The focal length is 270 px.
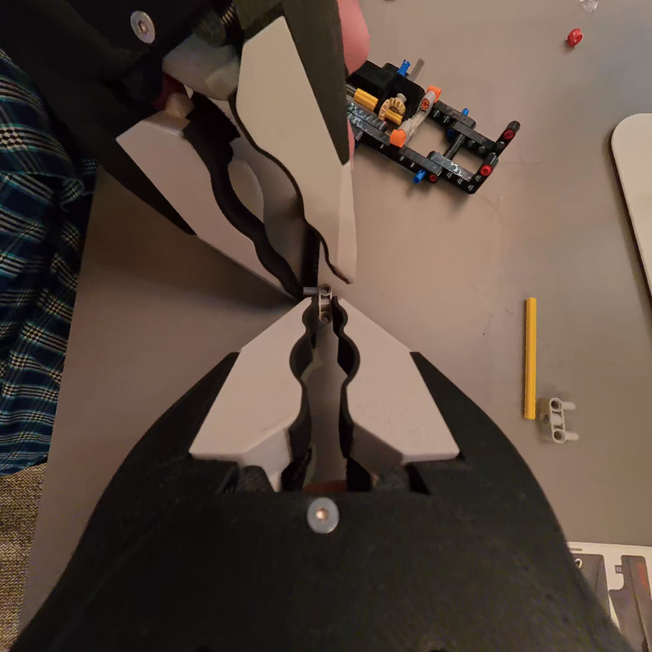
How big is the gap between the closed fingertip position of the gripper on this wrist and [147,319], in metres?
0.107

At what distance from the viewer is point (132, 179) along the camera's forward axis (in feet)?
0.347

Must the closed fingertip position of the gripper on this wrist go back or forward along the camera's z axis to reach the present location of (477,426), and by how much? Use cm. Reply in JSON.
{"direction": "back", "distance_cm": 8.2}

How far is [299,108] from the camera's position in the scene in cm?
8.7

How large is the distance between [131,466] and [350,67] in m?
0.147

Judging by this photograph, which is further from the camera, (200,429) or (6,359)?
(6,359)

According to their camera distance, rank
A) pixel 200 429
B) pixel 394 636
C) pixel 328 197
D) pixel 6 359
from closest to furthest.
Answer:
1. pixel 394 636
2. pixel 200 429
3. pixel 328 197
4. pixel 6 359

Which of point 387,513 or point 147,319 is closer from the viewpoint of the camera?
point 387,513

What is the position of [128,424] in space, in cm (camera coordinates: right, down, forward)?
(-10.8, 5.4, 14.9)

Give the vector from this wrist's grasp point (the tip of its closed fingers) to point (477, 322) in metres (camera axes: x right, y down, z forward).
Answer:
(0.092, 0.013, 0.015)

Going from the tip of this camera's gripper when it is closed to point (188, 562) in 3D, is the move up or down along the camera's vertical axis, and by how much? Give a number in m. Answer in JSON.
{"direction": "down", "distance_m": 0.053}

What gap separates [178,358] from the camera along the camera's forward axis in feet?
0.517

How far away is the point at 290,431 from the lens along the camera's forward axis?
0.068m

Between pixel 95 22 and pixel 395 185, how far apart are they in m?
0.157

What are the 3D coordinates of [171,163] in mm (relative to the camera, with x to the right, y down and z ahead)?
(-57, -60, 101)

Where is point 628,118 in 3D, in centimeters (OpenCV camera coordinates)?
(21.7, -14.9, 19.6)

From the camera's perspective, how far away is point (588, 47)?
0.698ft

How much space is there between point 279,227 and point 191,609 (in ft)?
0.567

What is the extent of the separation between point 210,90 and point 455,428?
132 millimetres

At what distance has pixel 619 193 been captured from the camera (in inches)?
7.39

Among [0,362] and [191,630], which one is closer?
[191,630]

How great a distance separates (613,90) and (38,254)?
0.410 metres

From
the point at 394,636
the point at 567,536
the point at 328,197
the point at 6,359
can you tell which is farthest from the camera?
the point at 6,359

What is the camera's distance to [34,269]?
0.531 ft

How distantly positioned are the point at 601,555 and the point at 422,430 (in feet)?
0.554

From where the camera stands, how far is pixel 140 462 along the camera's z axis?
0.061 metres

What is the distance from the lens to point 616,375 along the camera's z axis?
6.40 inches
